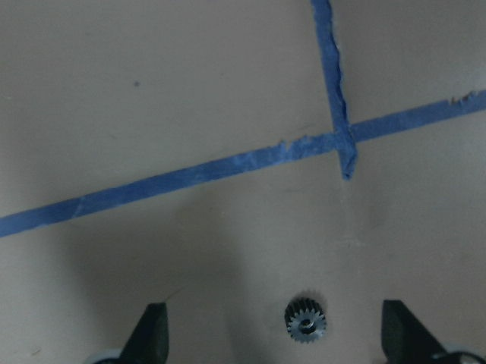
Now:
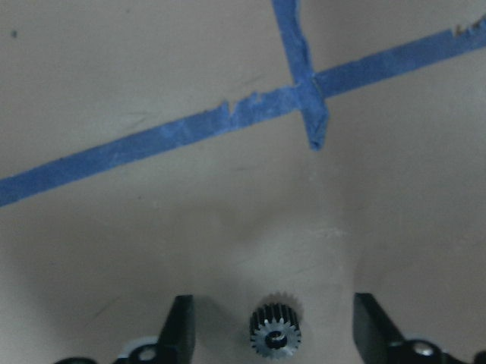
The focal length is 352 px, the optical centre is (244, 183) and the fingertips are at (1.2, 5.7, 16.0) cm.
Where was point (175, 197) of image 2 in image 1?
[237, 210]
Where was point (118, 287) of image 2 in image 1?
[183, 279]
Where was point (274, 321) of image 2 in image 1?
[307, 310]
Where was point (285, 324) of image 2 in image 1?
[315, 313]
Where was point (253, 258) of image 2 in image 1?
[291, 261]
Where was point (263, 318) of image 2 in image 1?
[298, 309]
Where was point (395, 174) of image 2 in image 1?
[403, 201]
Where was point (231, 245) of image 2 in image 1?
[275, 250]
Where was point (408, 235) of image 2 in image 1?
[411, 248]
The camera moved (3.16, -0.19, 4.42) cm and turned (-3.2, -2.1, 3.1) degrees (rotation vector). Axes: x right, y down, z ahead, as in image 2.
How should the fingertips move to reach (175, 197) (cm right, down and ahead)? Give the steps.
In image 1: (237, 210)
Lens distortion: small
Without the rotation = (237, 210) rotated by (3.2, 2.1, -3.1) degrees = (251, 190)
Shift in x = 251 − 175 = 76 px
Pixels from centre = 251 − 244 = 7 px
Depth = (focal length × move right − pixels from centre × move ahead) ÷ shift = (352 × 3.16 − 7 × 4.42) ÷ 76 = (1112.32 − 30.94) ÷ 76 = 1081.38 ÷ 76 = 14.2 cm
Right of the camera = (x − centre x) × depth ÷ focal length = (175 − 244) × 14.2 ÷ 352 = -2.8 cm
Down from the camera = (y − centre y) × depth ÷ focal length = (197 − 183) × 14.2 ÷ 352 = 0.6 cm
From the fingertips = (right, down, depth) − fingertips = (-2.8, 0.6, 14.2) − (1.2, 5.7, 16.0) = (-4.0, -5.1, -1.8) cm
Between the fingers? no
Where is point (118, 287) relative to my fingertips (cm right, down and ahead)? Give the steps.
In image 1: (183, 279)
Lens distortion: small
Without the rotation = (183, 279) rotated by (3.2, 2.1, -3.1) degrees = (202, 260)
Shift in x = 202 − 118 = 84 px
Pixels from centre = 202 − 244 = -42 px
Depth = (focal length × move right − pixels from centre × move ahead) ÷ shift = (352 × 3.16 − (-42) × 4.42) ÷ 84 = (1112.32 − (-185.64)) ÷ 84 = 1297.96 ÷ 84 = 15.5 cm
Right of the camera = (x − centre x) × depth ÷ focal length = (118 − 244) × 15.5 ÷ 352 = -5.5 cm
Down from the camera = (y − centre y) × depth ÷ focal length = (287 − 183) × 15.5 ÷ 352 = 4.6 cm
From the fingertips = (right, down, depth) − fingertips = (-5.5, 4.6, 15.5) − (1.2, 5.7, 16.0) = (-6.7, -1.1, -0.5) cm
Between the fingers? no
